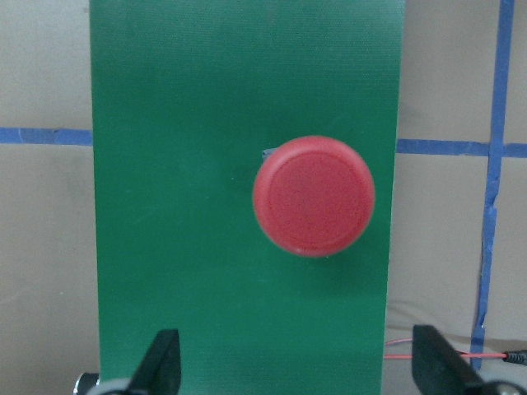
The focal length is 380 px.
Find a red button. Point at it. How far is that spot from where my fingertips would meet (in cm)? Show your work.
Where the fingertips would meet: pixel (293, 335), depth: about 16.0 cm
Red button: pixel (313, 197), depth: about 15.0 cm
Ahead = object depth - fingertip depth = 15.0 - 16.0 = -1.0 cm
Right of the fingertips: about 0.7 cm
Down from the fingertips: about -5.8 cm
Distance = sqrt(ahead^2 + right^2 + down^2) = sqrt((-1.0)^2 + 0.7^2 + (-5.8)^2) = 5.9 cm
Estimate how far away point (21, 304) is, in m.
0.265
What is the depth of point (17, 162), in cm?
25.4
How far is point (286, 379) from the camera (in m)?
0.204
